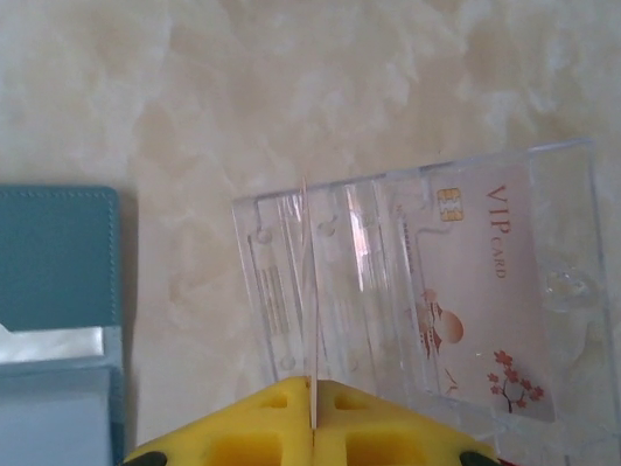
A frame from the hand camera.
For the spot at (90,166) versus the spot at (221,443), closer to the camera is the spot at (221,443).
The z-distance from the camera to the spot at (192,289) is 8.1 inches.
The spot at (130,304) appears at a camera distance of 7.8 inches.
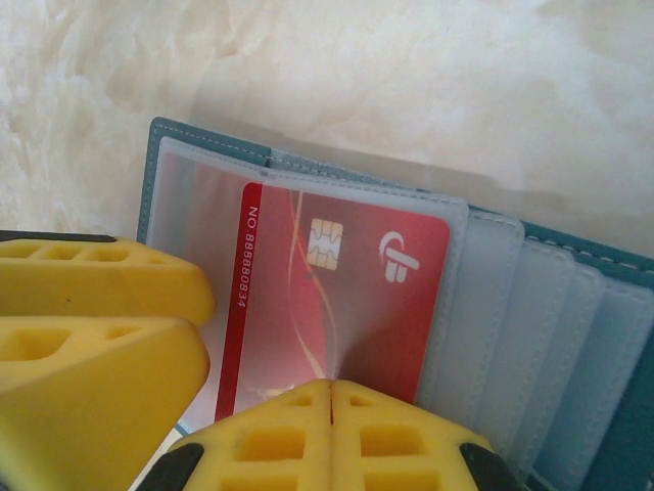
For the spot at (562,336) versus the spot at (24,69), closer to the camera is the spot at (562,336).
The z-distance from the camera to the spot at (459,345) is 3.1 inches.
The spot at (237,431) appears at a camera distance of 2.7 inches.
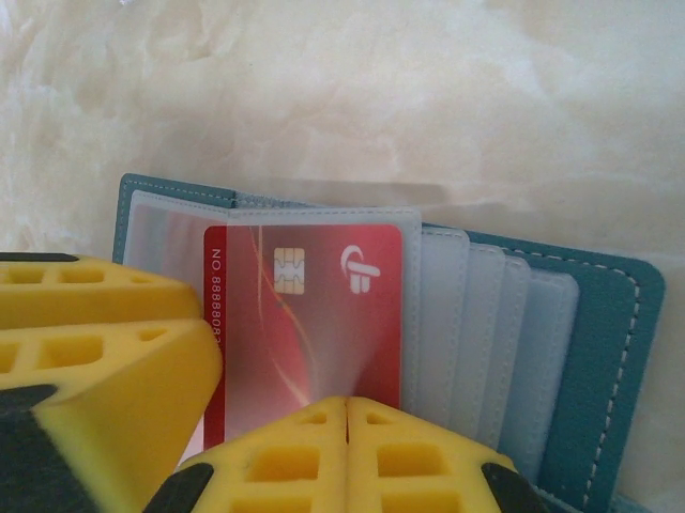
For the spot at (177,155) versus the spot at (511,181), closer to the camera is the spot at (511,181).
The z-distance from the camera to the spot at (373,179) is 4.1 inches.
The spot at (457,67) appears at a camera distance of 3.6 inches.
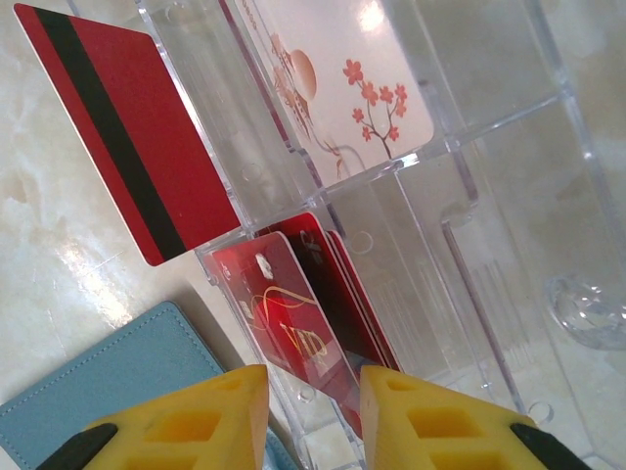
The z-distance from the camera to the spot at (603,123) is 6.4 inches.
The spot at (549,135) appears at a camera distance of 6.4 inches.
